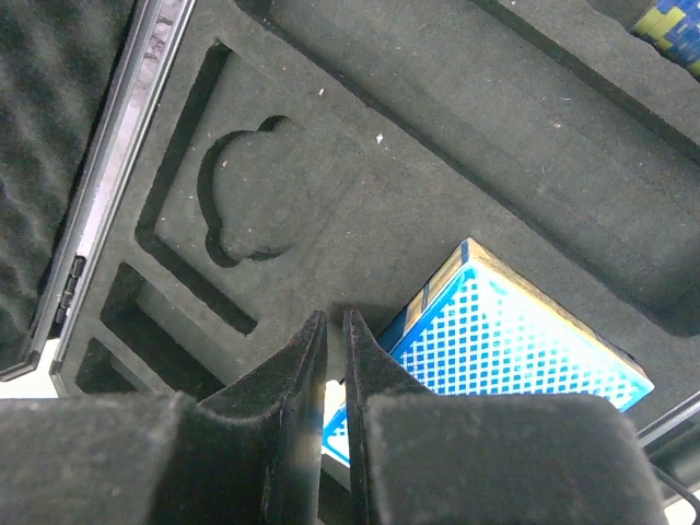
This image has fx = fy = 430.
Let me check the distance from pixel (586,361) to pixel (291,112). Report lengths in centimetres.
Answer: Around 12.0 cm.
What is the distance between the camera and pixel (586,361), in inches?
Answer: That's 4.8 in.
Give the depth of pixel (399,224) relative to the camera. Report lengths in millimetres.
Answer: Looks like 138 mm.
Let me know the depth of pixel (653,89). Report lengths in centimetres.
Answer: 10.4 cm.
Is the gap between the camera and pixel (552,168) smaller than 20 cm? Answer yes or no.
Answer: yes
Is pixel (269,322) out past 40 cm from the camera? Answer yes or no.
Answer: no
